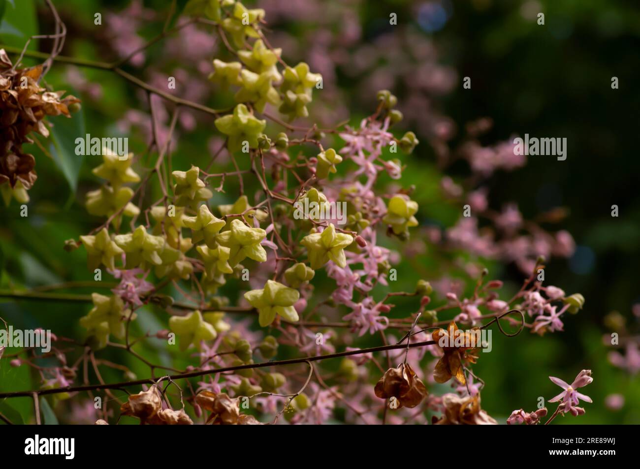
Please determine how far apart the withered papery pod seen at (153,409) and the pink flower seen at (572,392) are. Around 4.7 inches.
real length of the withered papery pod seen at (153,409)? Around 0.8 inches.
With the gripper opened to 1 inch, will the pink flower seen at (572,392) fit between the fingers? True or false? True.
